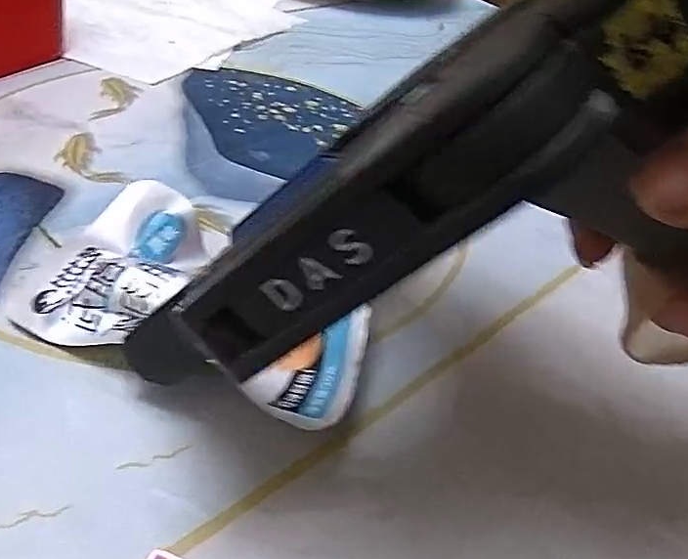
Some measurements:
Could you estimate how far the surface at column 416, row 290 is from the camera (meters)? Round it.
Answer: Roughly 0.27 m.
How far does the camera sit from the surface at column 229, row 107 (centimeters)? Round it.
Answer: Roughly 37 cm.
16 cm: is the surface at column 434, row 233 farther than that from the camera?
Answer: nope
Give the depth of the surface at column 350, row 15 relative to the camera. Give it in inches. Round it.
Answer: Maybe 21 in.
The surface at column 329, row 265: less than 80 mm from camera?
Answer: nope
